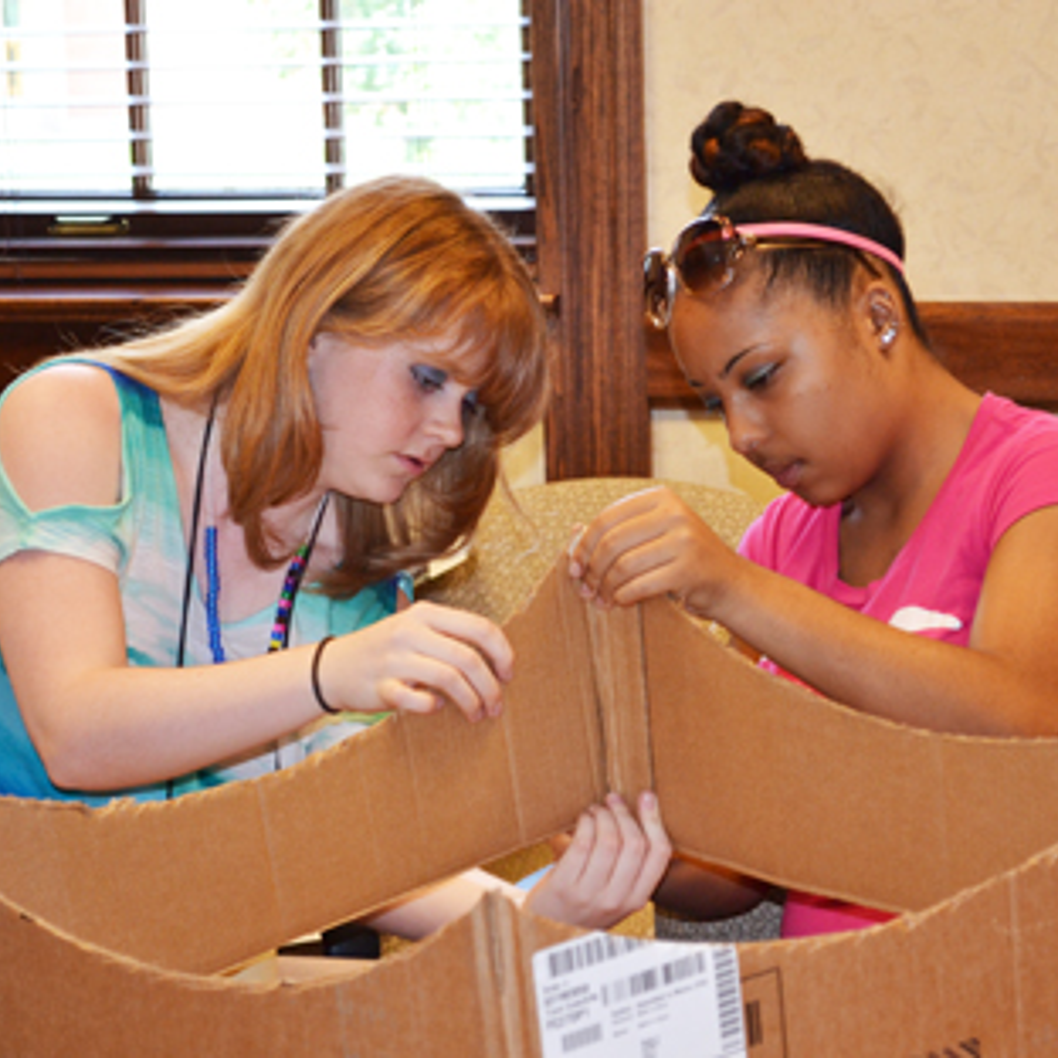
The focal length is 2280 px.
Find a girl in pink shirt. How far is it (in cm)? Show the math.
Position in the image: (876, 490)
Opposite edges: (693, 137), (1005, 734)
Apparent span = √((1005 − 693)² + (734 − 137)²) = 674 px
Physical span ≈ 45.9 cm
Distance from the camera = focal length × physical span ÷ apparent span = 2280 × 45.9 ÷ 674 = 155.3 cm
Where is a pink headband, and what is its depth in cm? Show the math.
Position in the image: (825, 235)
Opposite edges: (737, 225), (900, 259)
Apparent span = √((900 − 737)² + (259 − 225)²) = 167 px
Physical span ≈ 11.5 cm
Distance from the camera = focal length × physical span ÷ apparent span = 2280 × 11.5 ÷ 167 = 157.0 cm
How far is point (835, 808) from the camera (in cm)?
116.9
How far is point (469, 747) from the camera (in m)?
1.20
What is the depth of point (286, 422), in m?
1.56
